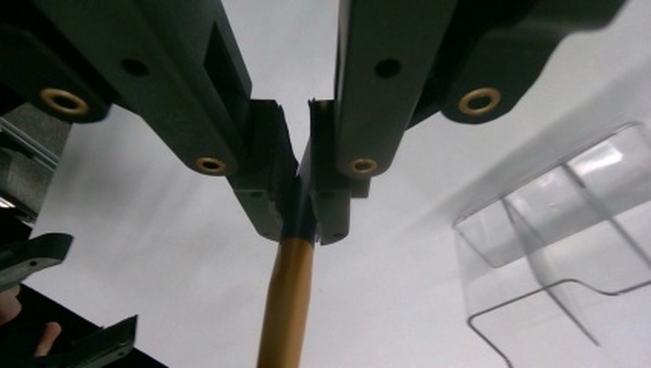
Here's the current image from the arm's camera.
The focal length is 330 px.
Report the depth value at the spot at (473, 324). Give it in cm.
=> About 18.0 centimeters.
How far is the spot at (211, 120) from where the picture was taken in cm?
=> About 6.7 centimeters from the camera.
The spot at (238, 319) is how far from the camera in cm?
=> Estimated at 37.1 centimeters.
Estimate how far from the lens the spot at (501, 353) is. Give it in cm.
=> Looks like 18.7 centimeters.
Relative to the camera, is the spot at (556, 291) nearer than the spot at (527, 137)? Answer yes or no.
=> yes
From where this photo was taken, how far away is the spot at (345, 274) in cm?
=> Close to 30.0 centimeters.
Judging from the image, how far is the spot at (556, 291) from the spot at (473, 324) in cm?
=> Around 4.8 centimeters.
